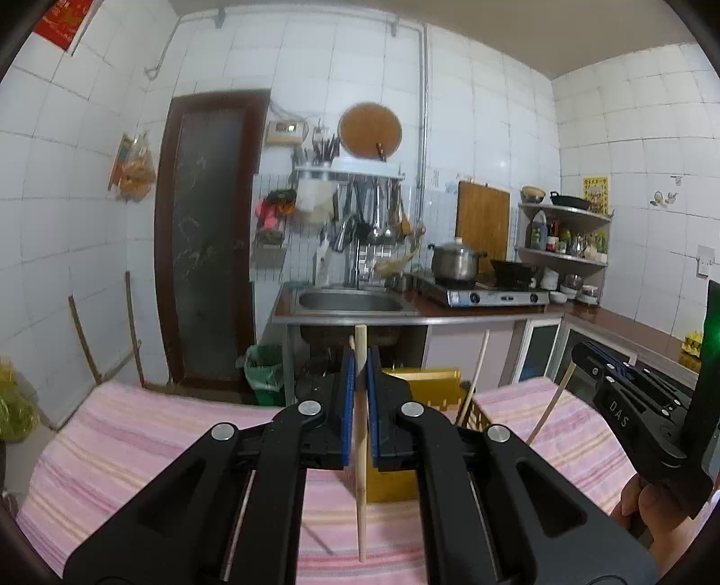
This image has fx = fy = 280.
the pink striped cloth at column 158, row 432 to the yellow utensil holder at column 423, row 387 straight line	0.42 m
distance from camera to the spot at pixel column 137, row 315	1.37 m
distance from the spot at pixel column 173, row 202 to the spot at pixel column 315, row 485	1.63 m
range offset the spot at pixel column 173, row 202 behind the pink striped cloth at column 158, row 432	0.99 m
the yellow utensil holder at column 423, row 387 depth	0.33 m
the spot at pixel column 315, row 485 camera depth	0.30 m
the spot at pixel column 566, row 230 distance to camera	1.59 m
